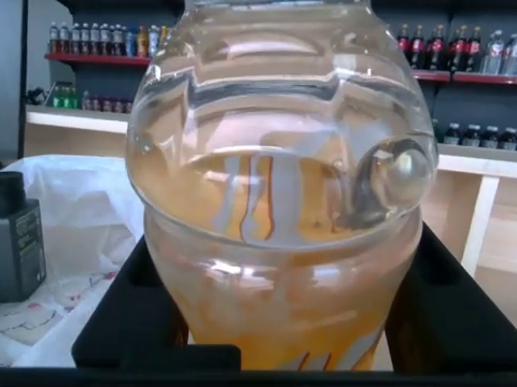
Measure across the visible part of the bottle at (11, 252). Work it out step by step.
Actual size: about 14.0 cm
Edge pixels: (2, 172), (17, 301)
Size in pixels = sqrt((17 - 2)^2 + (301 - 172)^2) = 130 px
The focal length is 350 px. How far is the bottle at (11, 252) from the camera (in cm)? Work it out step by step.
Depth = focal length * actual size / size in pixels = 350 * 14.0 / 130 = 37.7 cm
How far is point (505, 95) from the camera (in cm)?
155.5
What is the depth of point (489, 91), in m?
1.565
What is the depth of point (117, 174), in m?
0.443
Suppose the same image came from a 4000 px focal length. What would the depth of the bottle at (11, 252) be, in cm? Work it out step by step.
Depth = focal length * actual size / size in pixels = 4000 * 14.0 / 130 = 430.8 cm
